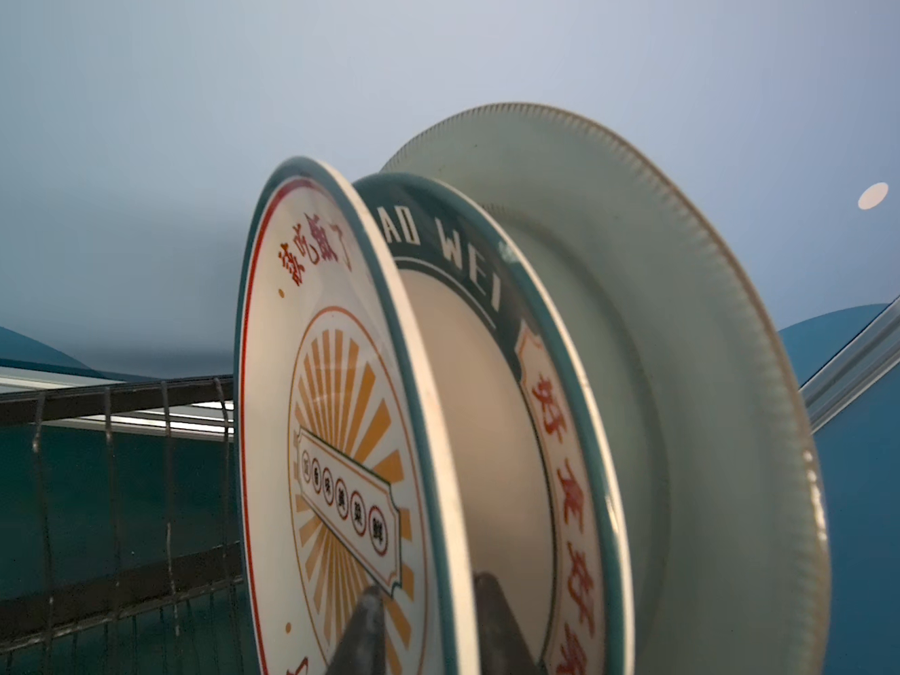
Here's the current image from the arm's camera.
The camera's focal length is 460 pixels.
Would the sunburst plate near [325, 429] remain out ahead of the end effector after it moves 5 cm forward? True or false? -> true
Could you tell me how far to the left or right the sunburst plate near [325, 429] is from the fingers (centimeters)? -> 3.2 cm left
